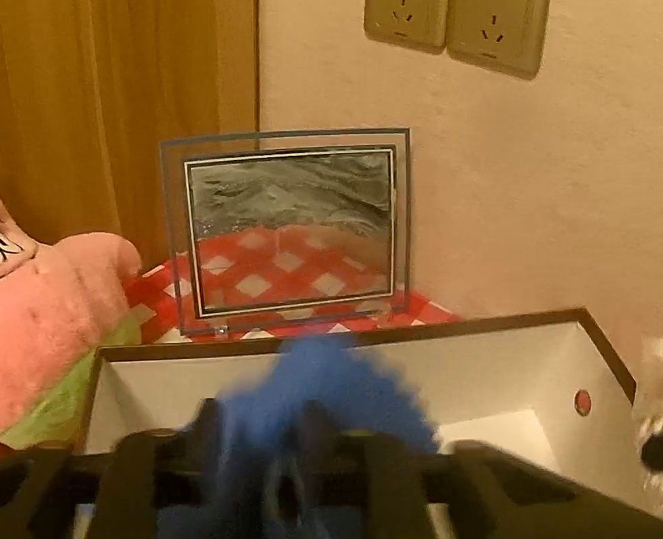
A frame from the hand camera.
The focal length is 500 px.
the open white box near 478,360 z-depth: 34.4 cm.
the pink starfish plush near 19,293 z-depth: 28.4 cm.
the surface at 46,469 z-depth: 7.3 cm.
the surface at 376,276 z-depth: 47.3 cm.
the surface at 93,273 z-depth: 34.2 cm.
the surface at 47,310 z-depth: 28.9 cm.
